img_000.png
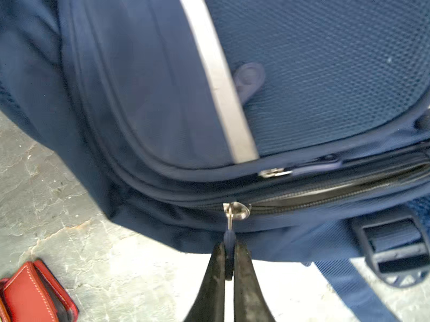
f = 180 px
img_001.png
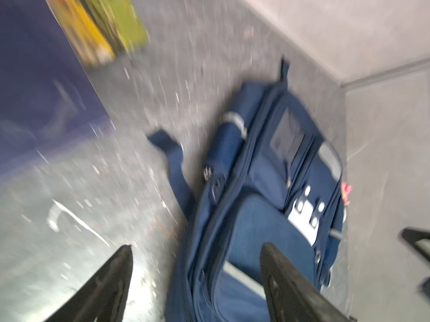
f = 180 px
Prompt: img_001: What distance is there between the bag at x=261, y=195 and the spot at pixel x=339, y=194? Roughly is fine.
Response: 0.26 m.

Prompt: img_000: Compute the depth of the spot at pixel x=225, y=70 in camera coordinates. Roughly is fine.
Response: 0.08 m.

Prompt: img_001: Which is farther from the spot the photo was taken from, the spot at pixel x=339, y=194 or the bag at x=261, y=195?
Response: The spot at pixel x=339, y=194.

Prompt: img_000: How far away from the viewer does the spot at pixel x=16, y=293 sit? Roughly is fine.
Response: 0.20 m.

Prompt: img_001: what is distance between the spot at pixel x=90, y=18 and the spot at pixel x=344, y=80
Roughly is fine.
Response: 0.78 m.

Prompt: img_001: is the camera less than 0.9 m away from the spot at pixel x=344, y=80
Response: Yep.

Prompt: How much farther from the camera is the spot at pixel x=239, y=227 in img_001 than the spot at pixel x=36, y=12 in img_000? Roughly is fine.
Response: 0.13 m.

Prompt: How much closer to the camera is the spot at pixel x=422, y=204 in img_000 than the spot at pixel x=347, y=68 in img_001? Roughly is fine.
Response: 0.52 m.

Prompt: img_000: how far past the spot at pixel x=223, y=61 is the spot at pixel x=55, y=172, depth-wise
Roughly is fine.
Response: 0.11 m.

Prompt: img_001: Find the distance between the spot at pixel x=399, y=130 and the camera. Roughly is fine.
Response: 0.60 m.

